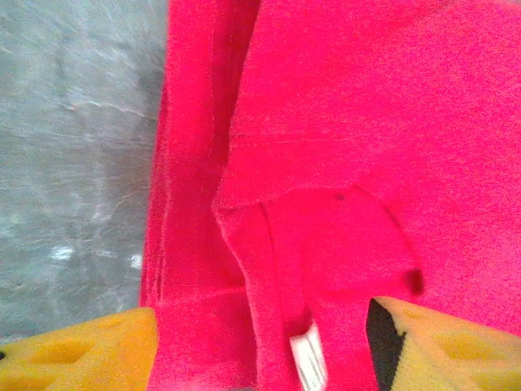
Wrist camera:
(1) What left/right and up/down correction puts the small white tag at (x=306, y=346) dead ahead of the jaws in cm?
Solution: right: 1.9 centimeters and down: 4.0 centimeters
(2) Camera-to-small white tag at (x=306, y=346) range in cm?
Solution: 13.0 centimeters
